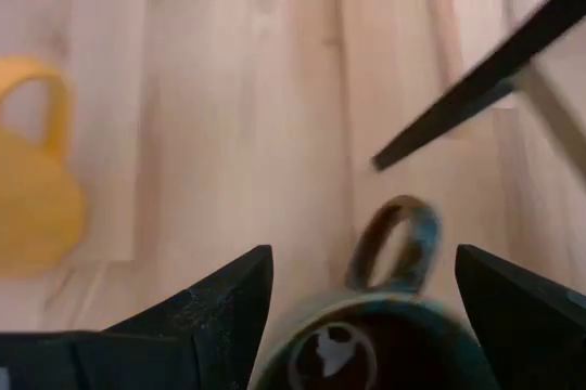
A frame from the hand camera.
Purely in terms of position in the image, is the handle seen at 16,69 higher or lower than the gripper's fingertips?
higher
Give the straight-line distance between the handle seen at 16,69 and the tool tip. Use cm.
16.4
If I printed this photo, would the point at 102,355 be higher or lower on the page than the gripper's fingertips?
lower
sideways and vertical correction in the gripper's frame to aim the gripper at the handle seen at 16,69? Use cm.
14.3 to the left; 5.5 up
